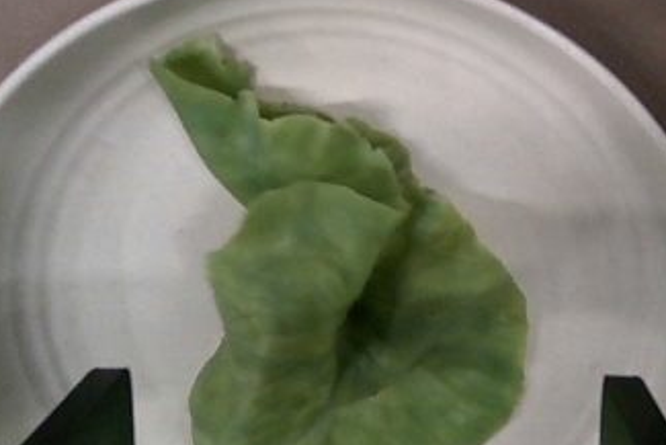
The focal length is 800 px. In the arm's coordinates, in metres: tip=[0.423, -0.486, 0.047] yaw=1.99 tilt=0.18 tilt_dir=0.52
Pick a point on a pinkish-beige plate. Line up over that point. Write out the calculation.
Pinkish-beige plate: pixel (44, 208)
Where the gripper would land: (373, 332)
Offset right in the image ≈ -0.082 m
Offset up in the image ≈ 0.030 m
Image right, in the arm's axes = (cos(yaw), sin(yaw)) = (cos(1.99), sin(1.99)) = (-0.407, 0.913)
Image up, in the arm's axes = (-sin(yaw), cos(yaw)) = (-0.913, -0.407)
Move = offset right * image right + offset up * image up = -0.082 * (-0.407, 0.913) + 0.030 * (-0.913, -0.407) = (0.006, -0.087) m
Target = tip + move = (0.423, -0.486) + (0.006, -0.087) = (0.429, -0.573) m
Distance to move = sqrt(0.006^2 + (-0.087)^2) = 0.087 m
Lined up before the move (within 0.02 m)? 0.087 >= 0.02, so no
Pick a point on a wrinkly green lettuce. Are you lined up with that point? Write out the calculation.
Wrinkly green lettuce: pixel (339, 320)
Where the gripper would land: (373, 332)
Offset right in the image ≈ -0.007 m
Offset up in the image ≈ 0.005 m
Image right, in the arm's axes = (cos(yaw), sin(yaw)) = (cos(1.99), sin(1.99)) = (-0.407, 0.913)
Image up, in the arm's axes = (-sin(yaw), cos(yaw)) = (-0.913, -0.407)
Move = offset right * image right + offset up * image up = -0.007 * (-0.407, 0.913) + 0.005 * (-0.913, -0.407) = (-0.002, -0.008) m
Target = tip + move = (0.423, -0.486) + (-0.002, -0.008) = (0.421, -0.494) m
Distance to move = sqrt((-0.002)^2 + (-0.008)^2) = 0.008 m
Lined up (within 0.02 m)? 0.008 < 0.02, so yes
